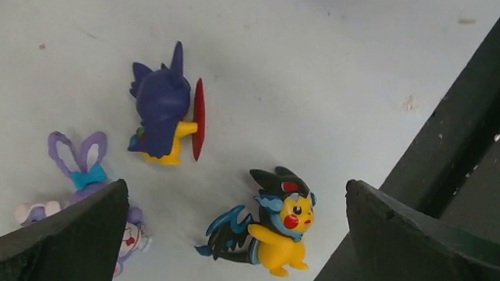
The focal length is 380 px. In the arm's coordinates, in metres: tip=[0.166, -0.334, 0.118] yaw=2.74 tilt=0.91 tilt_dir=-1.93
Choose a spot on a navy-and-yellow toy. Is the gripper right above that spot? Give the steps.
Navy-and-yellow toy: at (285, 198)
Spot straight below the gripper: (245, 176)
Offset right in the picture: about 0.024 m
Offset up in the picture: about -0.011 m
Picture right, in the arm's axes = (cos(yaw), sin(yaw)) = (cos(2.74), sin(2.74)) = (-0.920, 0.391)
Picture up, in the arm's axes = (-sin(yaw), cos(yaw)) = (-0.391, -0.920)
Move = offset right * picture right + offset up * picture up = 0.024 * (-0.920, 0.391) + (-0.011) * (-0.391, -0.920) = (-0.018, 0.020) m
Target = tip + move = (0.166, -0.334) + (-0.018, 0.020) = (0.148, -0.314) m
Length of the move = sqrt((-0.018)^2 + 0.020^2) = 0.027 m
Lined up (within 0.02 m)? 0.027 >= 0.02, so no
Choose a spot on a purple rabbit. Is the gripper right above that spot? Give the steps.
Purple rabbit: at (89, 176)
Spot straight below the gripper: (245, 176)
Offset right in the picture: about -0.098 m
Offset up in the picture: about 0.001 m
Picture right, in the arm's axes = (cos(yaw), sin(yaw)) = (cos(2.74), sin(2.74)) = (-0.920, 0.391)
Picture up, in the arm's axes = (-sin(yaw), cos(yaw)) = (-0.391, -0.920)
Move = offset right * picture right + offset up * picture up = -0.098 * (-0.920, 0.391) + 0.001 * (-0.391, -0.920) = (0.090, -0.039) m
Target = tip + move = (0.166, -0.334) + (0.090, -0.039) = (0.256, -0.373) m
Length of the move = sqrt(0.090^2 + (-0.039)^2) = 0.098 m
Lined up (within 0.02 m)? 0.098 >= 0.02, so no
